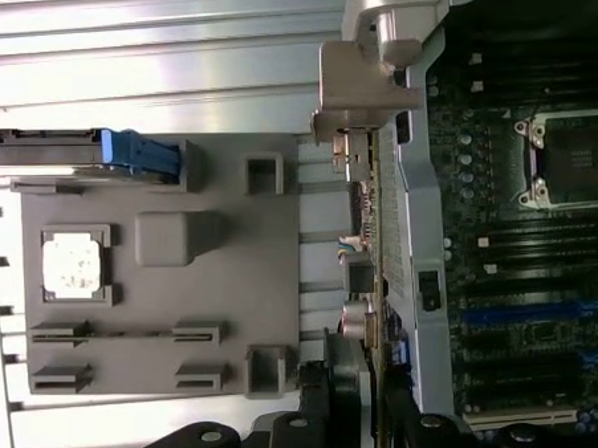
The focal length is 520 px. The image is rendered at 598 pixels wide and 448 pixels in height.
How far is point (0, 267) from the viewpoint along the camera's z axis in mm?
431

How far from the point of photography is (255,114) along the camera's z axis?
1.372 ft

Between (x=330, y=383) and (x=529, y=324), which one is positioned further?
(x=529, y=324)

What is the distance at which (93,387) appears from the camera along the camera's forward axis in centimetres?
42.4

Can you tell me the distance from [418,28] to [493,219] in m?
0.20

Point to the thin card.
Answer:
(365,284)

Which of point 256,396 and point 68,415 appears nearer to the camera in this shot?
point 256,396

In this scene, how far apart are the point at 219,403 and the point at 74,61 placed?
0.978 feet

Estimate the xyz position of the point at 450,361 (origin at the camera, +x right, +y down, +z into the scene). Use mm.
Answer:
(74, 67, 252)

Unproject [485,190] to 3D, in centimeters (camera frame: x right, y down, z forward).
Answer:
(14.4, -2.6, 39.5)

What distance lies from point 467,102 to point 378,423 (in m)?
0.32

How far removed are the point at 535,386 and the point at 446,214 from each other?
0.505ft

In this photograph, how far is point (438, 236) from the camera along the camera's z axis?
25.0cm

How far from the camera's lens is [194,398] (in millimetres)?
428

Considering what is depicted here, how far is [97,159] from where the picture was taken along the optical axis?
267 mm

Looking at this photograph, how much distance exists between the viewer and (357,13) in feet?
0.87

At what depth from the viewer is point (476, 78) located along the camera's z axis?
1.267ft

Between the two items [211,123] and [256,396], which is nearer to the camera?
[256,396]
